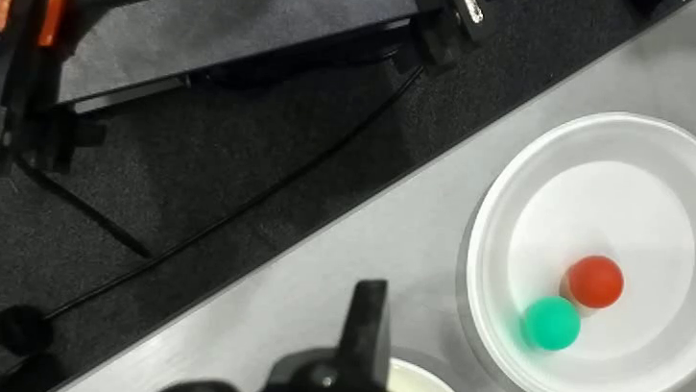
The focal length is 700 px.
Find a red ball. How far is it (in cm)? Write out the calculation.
Location: (592, 277)
Edges: (570, 295), (620, 270)
Size in pixels = sqrt((620 - 570)**2 + (295 - 270)**2) = 56 px
Real size ~ 4.0 cm
Depth = focal length * real size / size in pixels = 700 * 4.0 / 56 = 50.0 cm
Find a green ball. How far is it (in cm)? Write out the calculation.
Location: (549, 320)
Edges: (523, 323), (579, 323)
Size in pixels = 579 - 523 = 56 px
Real size ~ 3.9 cm
Depth = focal length * real size / size in pixels = 700 * 3.9 / 56 = 48.8 cm
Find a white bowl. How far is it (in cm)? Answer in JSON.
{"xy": [613, 188], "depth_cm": 53.3}
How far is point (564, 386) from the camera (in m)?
0.524
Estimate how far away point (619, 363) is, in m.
0.542
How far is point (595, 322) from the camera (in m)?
0.541
